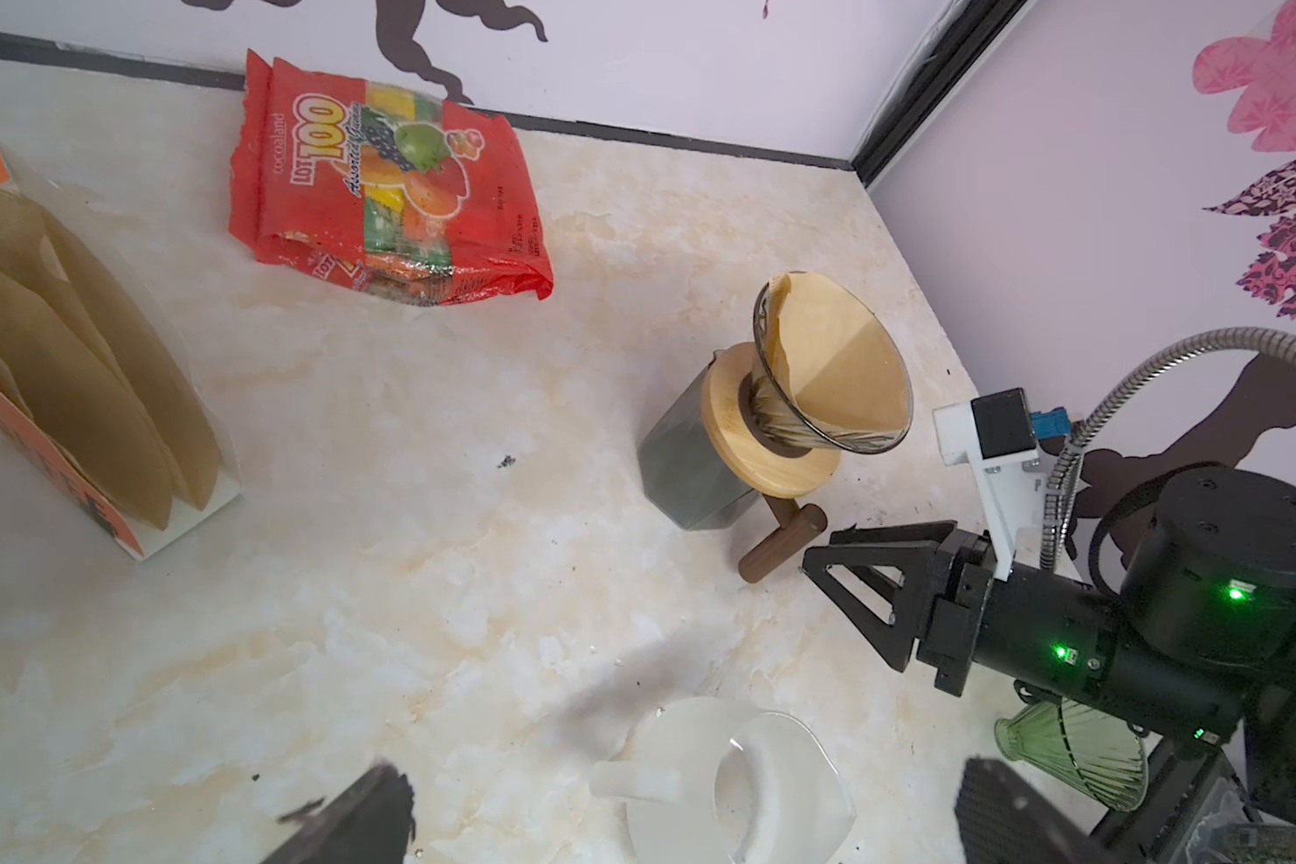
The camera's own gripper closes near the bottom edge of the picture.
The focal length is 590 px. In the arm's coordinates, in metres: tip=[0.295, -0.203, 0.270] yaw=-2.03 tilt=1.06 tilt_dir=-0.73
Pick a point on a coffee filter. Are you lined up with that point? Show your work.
Coffee filter: pixel (830, 361)
Spot straight below the gripper: (455, 829)
Gap right in the picture ≈ 0.162 m
Gap up in the picture ≈ 0.233 m
Picture right, in the arm's axes = (cos(yaw), sin(yaw)) = (cos(-2.03), sin(-2.03)) = (-0.443, -0.896)
Picture up, in the arm's axes = (-sin(yaw), cos(yaw)) = (0.896, -0.443)
Move = gap right · picture right + gap up · picture up = 0.162 · (-0.443, -0.896) + 0.233 · (0.896, -0.443) = (0.137, -0.248) m
New position = tip + move = (0.295, -0.203) + (0.137, -0.248) = (0.432, -0.451) m
Distance to move = √(0.137² + (-0.248)²) = 0.283 m
Lined up (within 0.02 m)? 0.283 ≥ 0.02, so no
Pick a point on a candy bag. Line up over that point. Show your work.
Candy bag: pixel (387, 196)
Spot straight below the gripper: (455, 829)
Gap right in the picture ≈ -0.108 m
Gap up in the picture ≈ 0.324 m
Picture right, in the arm's axes = (cos(yaw), sin(yaw)) = (cos(-2.03), sin(-2.03)) = (-0.443, -0.896)
Picture up, in the arm's axes = (-sin(yaw), cos(yaw)) = (0.896, -0.443)
Move = gap right · picture right + gap up · picture up = -0.108 · (-0.443, -0.896) + 0.324 · (0.896, -0.443) = (0.338, -0.047) m
New position = tip + move = (0.295, -0.203) + (0.338, -0.047) = (0.633, -0.250) m
Distance to move = √(0.338² + (-0.047)²) = 0.341 m
Lined up before moving (within 0.02 m)? 0.341 ≥ 0.02, so no
